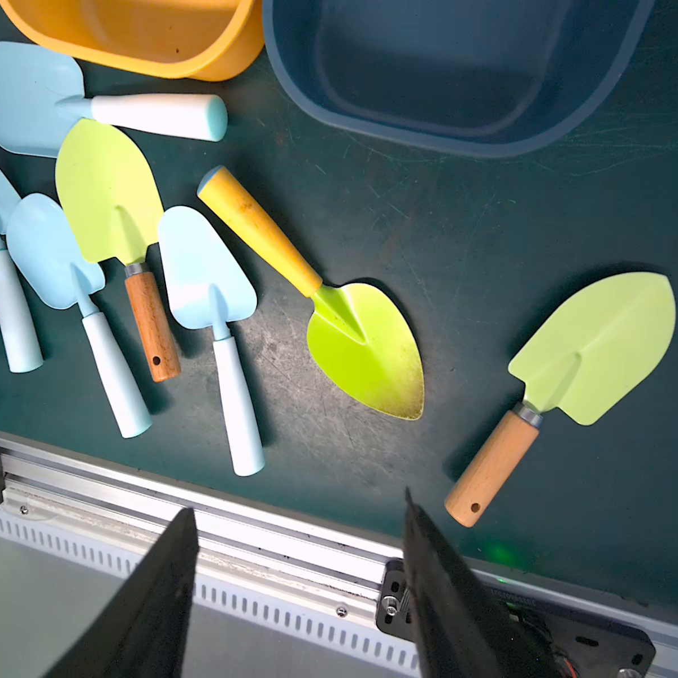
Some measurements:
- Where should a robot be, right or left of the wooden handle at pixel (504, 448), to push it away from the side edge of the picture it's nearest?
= right
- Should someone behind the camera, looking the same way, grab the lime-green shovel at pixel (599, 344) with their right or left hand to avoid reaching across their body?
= right
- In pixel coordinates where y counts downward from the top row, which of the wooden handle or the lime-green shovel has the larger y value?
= the wooden handle
